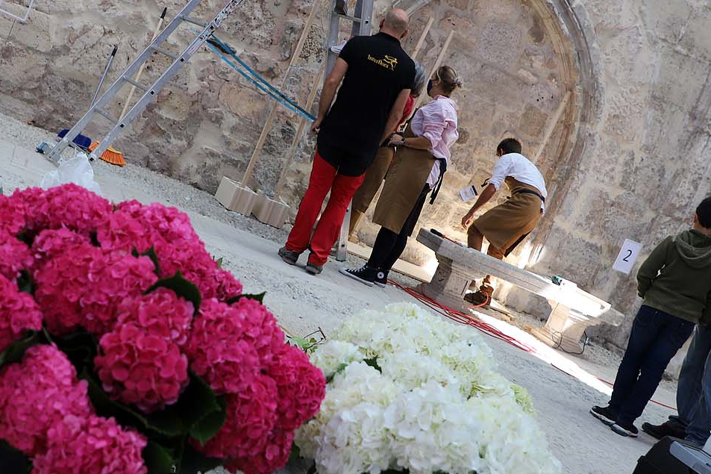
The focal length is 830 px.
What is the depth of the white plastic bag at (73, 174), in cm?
353.7
